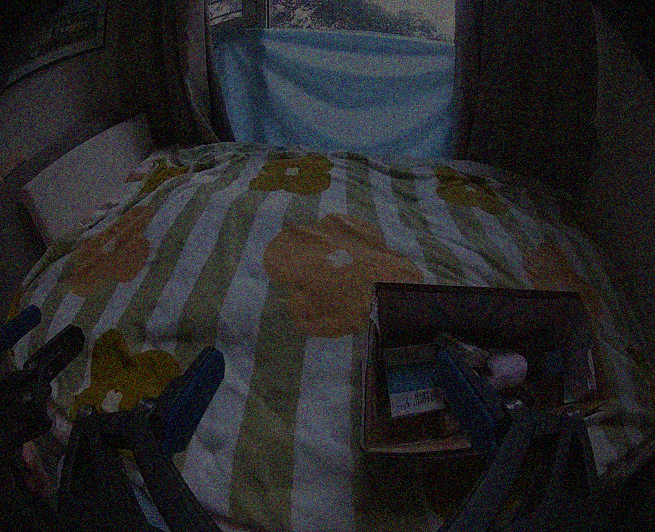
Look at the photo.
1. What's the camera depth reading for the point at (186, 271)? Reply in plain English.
Maybe 429 mm.
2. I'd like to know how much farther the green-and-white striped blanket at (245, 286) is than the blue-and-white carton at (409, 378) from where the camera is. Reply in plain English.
Just about 147 mm.
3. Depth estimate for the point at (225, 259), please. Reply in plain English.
The point at (225, 259) sits about 450 mm away.
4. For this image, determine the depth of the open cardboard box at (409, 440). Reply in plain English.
It's 236 mm away.
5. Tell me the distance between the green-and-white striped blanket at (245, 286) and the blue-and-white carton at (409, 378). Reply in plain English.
Around 294 mm.
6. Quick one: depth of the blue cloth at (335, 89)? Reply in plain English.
Roughly 881 mm.
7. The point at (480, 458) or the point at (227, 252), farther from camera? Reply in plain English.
The point at (227, 252), by depth.
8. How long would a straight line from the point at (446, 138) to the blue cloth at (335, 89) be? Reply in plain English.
Best guess: 551 mm.
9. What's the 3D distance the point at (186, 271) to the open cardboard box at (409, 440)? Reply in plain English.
Somewhere around 459 mm.
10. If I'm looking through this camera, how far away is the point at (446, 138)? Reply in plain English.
Depth: 938 mm.
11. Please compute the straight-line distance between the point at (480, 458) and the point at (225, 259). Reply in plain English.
Looks like 515 mm.
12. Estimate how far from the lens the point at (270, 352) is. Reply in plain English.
345 mm or so.
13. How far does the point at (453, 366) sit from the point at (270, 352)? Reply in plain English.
Somewhere around 294 mm.
